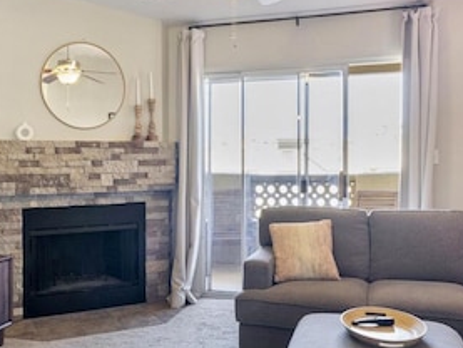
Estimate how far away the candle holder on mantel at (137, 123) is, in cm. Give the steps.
Endpoints: (138, 102), (137, 143)
Real size ≈ 37.0 cm
Size in the image = √((138 - 137)² + (143 - 102)²) = 41 px
Focal length ≈ 560 px
Distance = focal length · real size / size in the image = 560 · 37.0 / 41 = 505.4 cm
